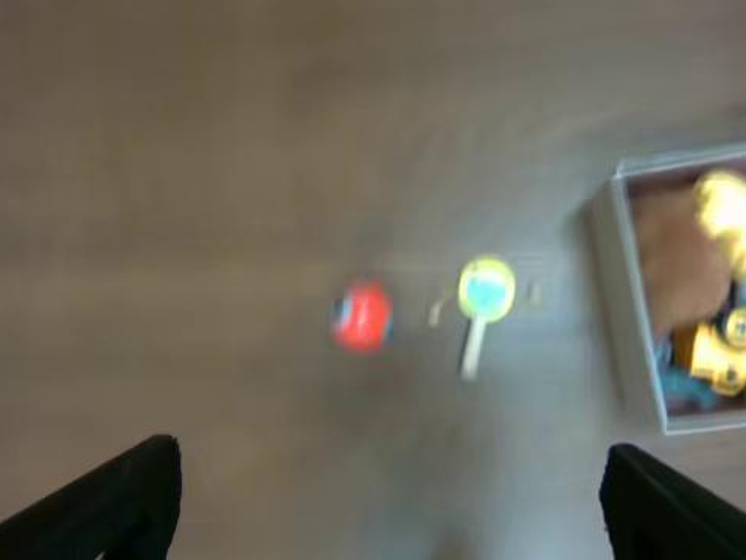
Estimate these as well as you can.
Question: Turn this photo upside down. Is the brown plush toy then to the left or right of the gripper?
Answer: Left.

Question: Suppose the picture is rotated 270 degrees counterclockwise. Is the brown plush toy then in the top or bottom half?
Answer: Bottom.

